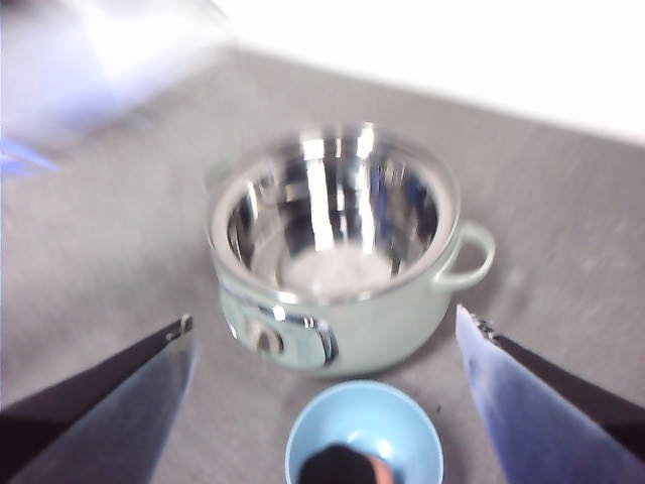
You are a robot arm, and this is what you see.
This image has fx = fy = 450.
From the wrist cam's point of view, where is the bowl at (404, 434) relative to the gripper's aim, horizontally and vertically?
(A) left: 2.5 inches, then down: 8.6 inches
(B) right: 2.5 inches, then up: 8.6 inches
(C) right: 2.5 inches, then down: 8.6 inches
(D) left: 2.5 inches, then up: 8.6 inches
(C)
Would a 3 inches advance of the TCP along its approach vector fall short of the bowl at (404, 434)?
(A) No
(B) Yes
(B)
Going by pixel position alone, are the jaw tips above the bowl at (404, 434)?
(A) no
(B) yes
(B)
